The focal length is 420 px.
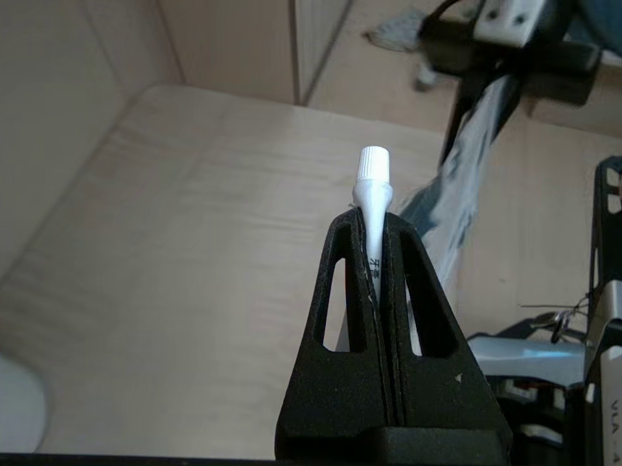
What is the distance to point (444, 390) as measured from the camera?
0.247 feet

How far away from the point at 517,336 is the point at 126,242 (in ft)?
2.550

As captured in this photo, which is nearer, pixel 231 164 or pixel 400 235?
pixel 400 235

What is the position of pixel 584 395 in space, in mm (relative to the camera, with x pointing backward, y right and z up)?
(-487, 331, -197)

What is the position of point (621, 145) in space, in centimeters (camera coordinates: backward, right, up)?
(-140.6, 108.3, 30.5)

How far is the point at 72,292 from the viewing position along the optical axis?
339 mm

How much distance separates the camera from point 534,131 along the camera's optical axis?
1413mm

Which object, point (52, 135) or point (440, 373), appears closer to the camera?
point (440, 373)

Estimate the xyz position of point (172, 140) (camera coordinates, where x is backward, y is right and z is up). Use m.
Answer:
(-0.426, -0.138, 0.092)

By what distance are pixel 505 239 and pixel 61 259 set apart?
45.34 inches

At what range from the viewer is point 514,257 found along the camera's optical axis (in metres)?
1.182

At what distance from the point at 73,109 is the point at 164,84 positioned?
0.109 m

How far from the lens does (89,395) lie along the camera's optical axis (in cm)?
29.8

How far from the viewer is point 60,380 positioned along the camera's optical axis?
0.997ft

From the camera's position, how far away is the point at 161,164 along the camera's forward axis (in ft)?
1.346

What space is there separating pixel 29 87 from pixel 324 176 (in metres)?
0.247

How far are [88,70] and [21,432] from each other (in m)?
0.304

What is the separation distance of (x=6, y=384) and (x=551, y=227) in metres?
1.337

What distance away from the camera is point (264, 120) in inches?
17.22

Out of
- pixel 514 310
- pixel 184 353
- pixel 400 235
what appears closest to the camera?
pixel 400 235

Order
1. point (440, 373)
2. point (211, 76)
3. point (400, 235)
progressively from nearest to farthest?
point (440, 373), point (400, 235), point (211, 76)

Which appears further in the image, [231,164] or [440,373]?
[231,164]

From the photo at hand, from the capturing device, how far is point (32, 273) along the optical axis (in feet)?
1.147
